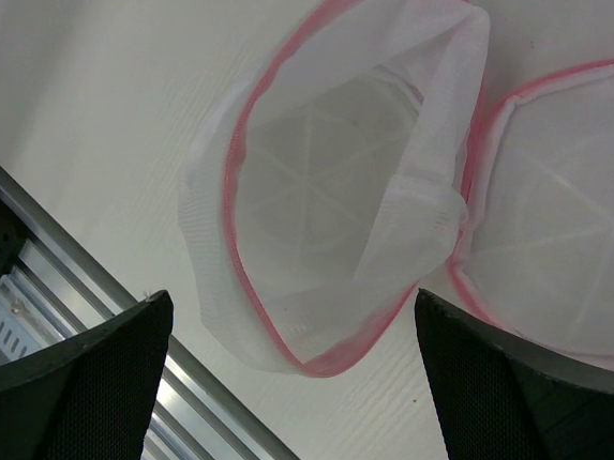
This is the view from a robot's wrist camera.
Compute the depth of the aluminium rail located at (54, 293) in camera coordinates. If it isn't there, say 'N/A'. 35.3 cm
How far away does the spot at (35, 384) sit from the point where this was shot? 7.0 cm
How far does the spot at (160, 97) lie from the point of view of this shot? 30.3 cm
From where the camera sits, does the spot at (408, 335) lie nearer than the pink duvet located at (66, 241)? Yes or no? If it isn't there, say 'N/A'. N/A
